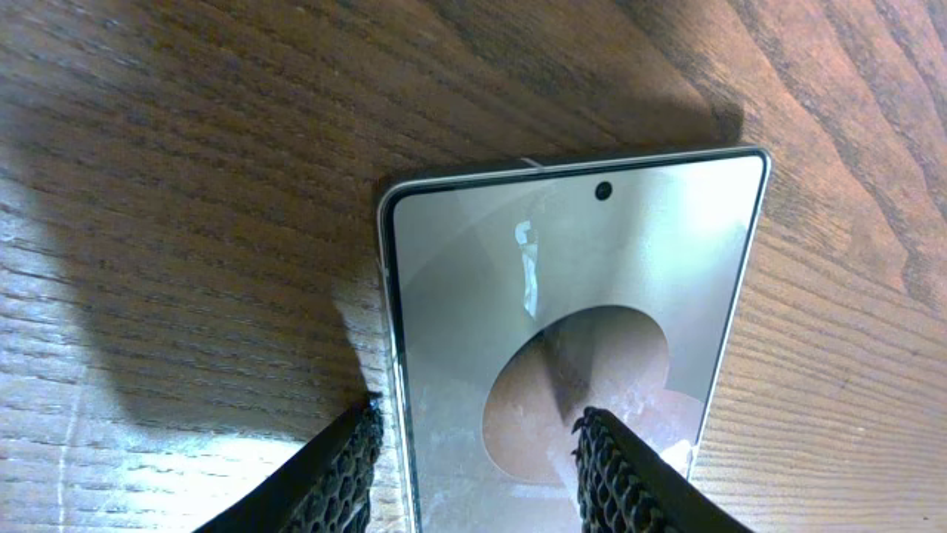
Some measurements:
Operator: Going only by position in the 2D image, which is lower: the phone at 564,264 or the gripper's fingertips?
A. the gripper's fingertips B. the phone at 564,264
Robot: A.
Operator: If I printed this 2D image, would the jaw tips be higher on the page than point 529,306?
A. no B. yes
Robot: A.
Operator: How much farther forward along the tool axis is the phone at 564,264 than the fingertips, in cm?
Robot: 0.8 cm
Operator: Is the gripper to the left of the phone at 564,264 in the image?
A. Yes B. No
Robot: A.
